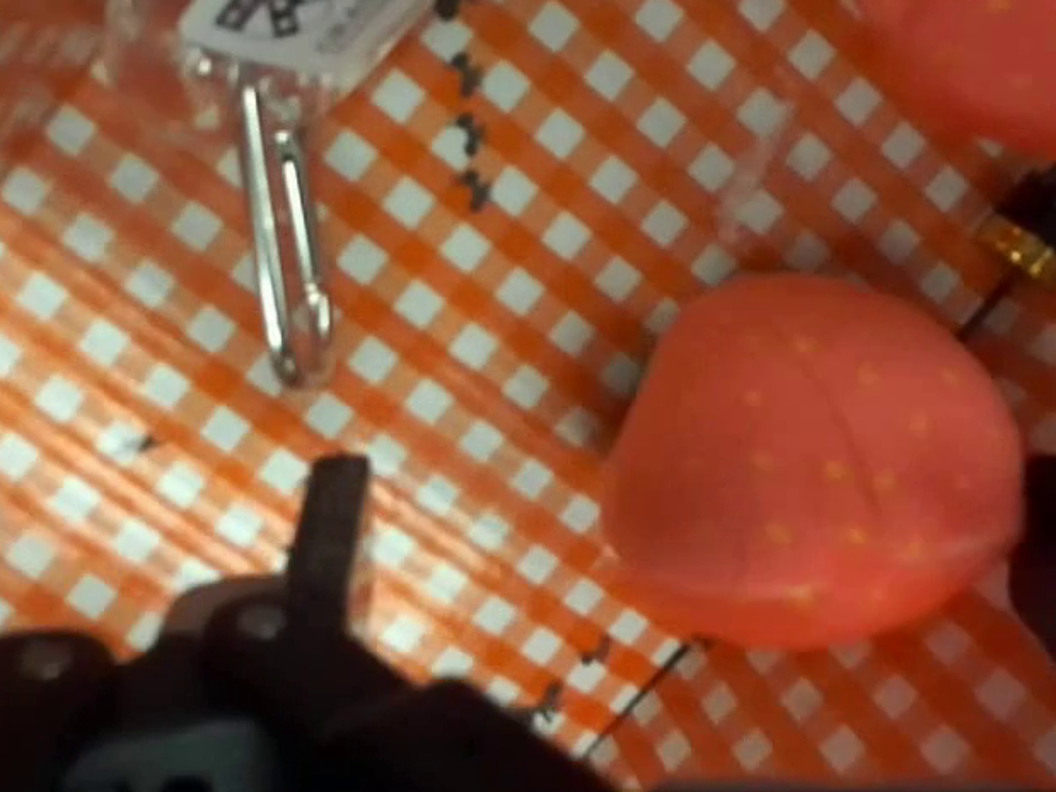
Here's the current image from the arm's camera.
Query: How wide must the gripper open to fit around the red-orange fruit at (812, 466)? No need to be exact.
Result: 5 centimetres
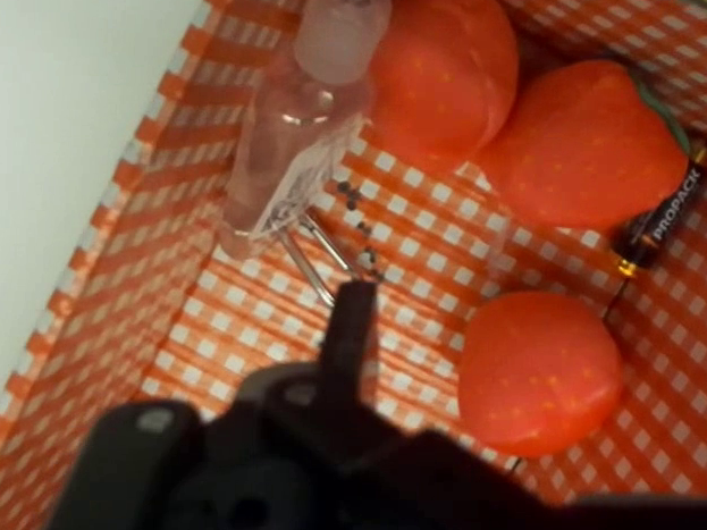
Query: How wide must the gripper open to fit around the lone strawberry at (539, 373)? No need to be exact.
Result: 5 centimetres
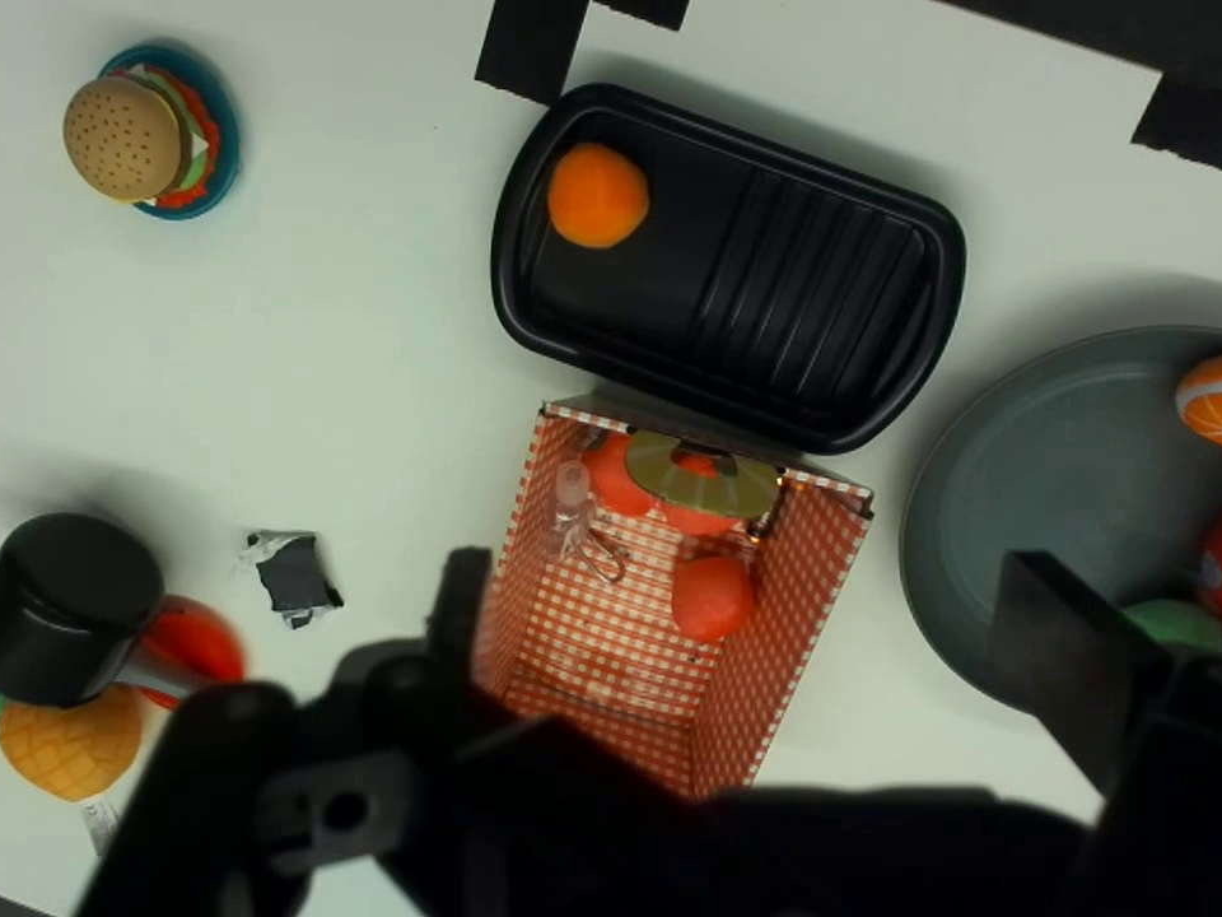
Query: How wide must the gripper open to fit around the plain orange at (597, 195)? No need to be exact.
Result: 6 centimetres
